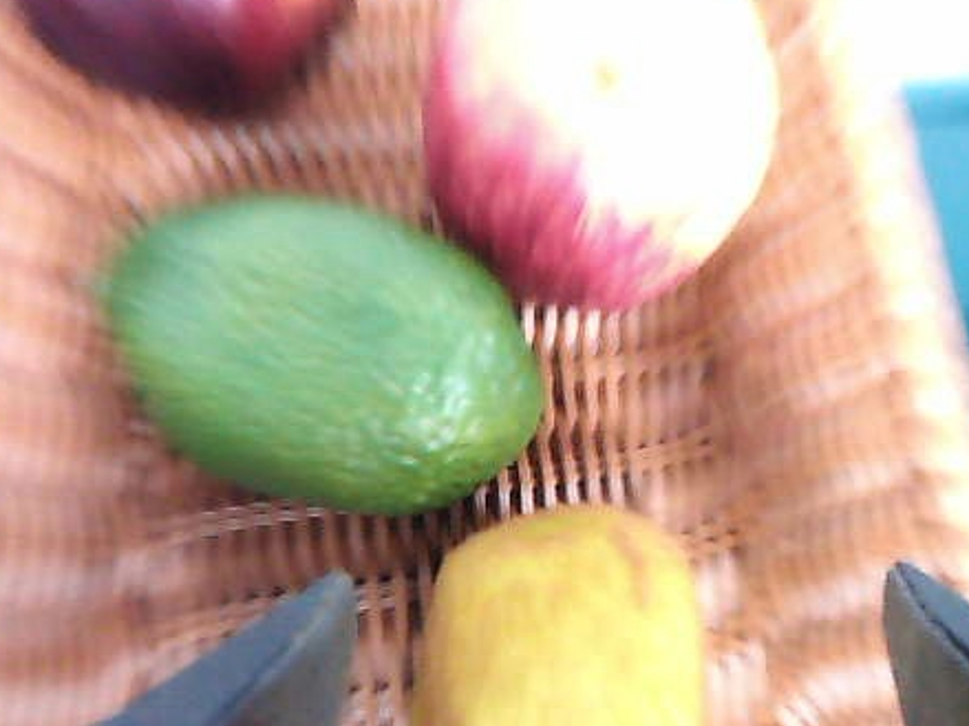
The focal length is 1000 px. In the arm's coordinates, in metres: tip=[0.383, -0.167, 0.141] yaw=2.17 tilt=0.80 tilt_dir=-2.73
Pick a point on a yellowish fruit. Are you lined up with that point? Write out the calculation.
Yellowish fruit: pixel (557, 689)
Going straight down, the gripper lands at: (570, 656)
Gap right in the image ≈ -0.002 m
Gap up in the image ≈ -0.005 m
Image right, in the arm's axes = (cos(yaw), sin(yaw)) = (cos(2.17), sin(2.17)) = (-0.564, 0.826)
Image up, in the arm's axes = (-sin(yaw), cos(yaw)) = (-0.826, -0.564)
Move = gap right · image right + gap up · image up = -0.002 · (-0.564, 0.826) + (-0.005) · (-0.826, -0.564) = (0.005, 0.001) m
Goal = tip + move = (0.383, -0.167) + (0.005, 0.001) = (0.388, -0.166) m
Length of the move = √(0.005² + 0.001²) = 0.005 m
Lined up (within 0.02 m)? 0.005 < 0.02, so yes
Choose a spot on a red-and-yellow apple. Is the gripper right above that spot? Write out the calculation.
Red-and-yellow apple: pixel (597, 115)
Going straight down, the gripper lands at: (570, 656)
Gap right in the image ≈ -0.001 m
Gap up in the image ≈ 0.092 m
Image right, in the arm's axes = (cos(yaw), sin(yaw)) = (cos(2.17), sin(2.17)) = (-0.564, 0.826)
Image up, in the arm's axes = (-sin(yaw), cos(yaw)) = (-0.826, -0.564)
Move = gap right · image right + gap up · image up = -0.001 · (-0.564, 0.826) + 0.092 · (-0.826, -0.564) = (-0.075, -0.053) m
Goal = tip + move = (0.383, -0.167) + (-0.075, -0.053) = (0.308, -0.220) m
Length of the move = √((-0.075)² + (-0.053)²) = 0.092 m
Lined up (within 0.02 m)? 0.092 ≥ 0.02, so no
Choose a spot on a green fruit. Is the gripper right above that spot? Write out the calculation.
Green fruit: pixel (323, 358)
Going straight down, the gripper lands at: (570, 656)
Gap right in the image ≈ -0.046 m
Gap up in the image ≈ 0.050 m
Image right, in the arm's axes = (cos(yaw), sin(yaw)) = (cos(2.17), sin(2.17)) = (-0.564, 0.826)
Image up, in the arm's axes = (-sin(yaw), cos(yaw)) = (-0.826, -0.564)
Move = gap right · image right + gap up · image up = -0.046 · (-0.564, 0.826) + 0.050 · (-0.826, -0.564) = (-0.015, -0.066) m
Goal = tip + move = (0.383, -0.167) + (-0.015, -0.066) = (0.368, -0.233) m
Length of the move = √((-0.015)² + (-0.066)²) = 0.068 m
Lined up (within 0.02 m)? 0.068 ≥ 0.02, so no
